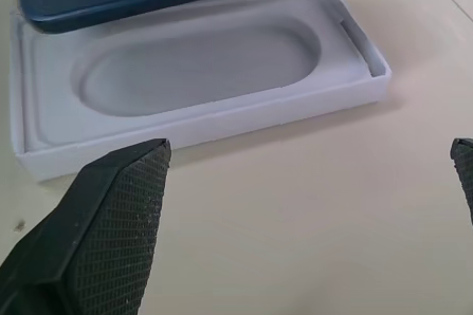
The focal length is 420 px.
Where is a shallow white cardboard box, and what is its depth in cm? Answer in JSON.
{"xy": [265, 56], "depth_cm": 24.1}
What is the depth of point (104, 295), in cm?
6.4
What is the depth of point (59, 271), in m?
0.055
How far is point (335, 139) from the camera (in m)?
0.214
